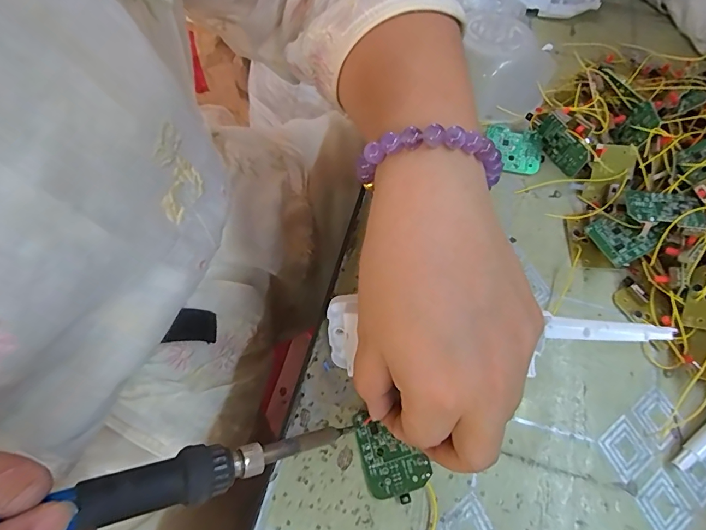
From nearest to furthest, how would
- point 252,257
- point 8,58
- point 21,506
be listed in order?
point 21,506, point 8,58, point 252,257

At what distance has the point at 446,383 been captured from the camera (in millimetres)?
152

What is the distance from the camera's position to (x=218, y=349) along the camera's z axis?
31.0 cm

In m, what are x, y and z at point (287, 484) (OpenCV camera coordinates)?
(-0.033, 0.110, 0.215)

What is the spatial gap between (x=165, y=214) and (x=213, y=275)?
0.240 ft

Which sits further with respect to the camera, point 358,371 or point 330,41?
point 330,41

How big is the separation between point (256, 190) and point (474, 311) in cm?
27.4

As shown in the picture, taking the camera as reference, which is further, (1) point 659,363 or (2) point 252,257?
(2) point 252,257

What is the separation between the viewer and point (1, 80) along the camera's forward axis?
6.35 inches

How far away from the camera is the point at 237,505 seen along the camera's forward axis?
0.344m

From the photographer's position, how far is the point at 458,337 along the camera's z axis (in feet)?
0.503

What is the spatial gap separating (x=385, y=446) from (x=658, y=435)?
15.5cm

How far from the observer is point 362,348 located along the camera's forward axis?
18.7 centimetres

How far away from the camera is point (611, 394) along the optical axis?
0.241 metres

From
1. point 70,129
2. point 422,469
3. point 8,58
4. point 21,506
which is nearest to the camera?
point 21,506

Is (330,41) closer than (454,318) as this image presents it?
No

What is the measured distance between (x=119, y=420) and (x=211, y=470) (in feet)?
0.436

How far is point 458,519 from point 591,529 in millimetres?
68

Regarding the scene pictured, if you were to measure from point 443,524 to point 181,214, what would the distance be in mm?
220

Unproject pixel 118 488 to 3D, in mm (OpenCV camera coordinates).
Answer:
(-86, 81, 159)

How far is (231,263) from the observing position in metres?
0.319

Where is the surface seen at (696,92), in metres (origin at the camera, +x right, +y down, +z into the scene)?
(0.253, -0.128, 0.302)

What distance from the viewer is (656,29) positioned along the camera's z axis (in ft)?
1.332
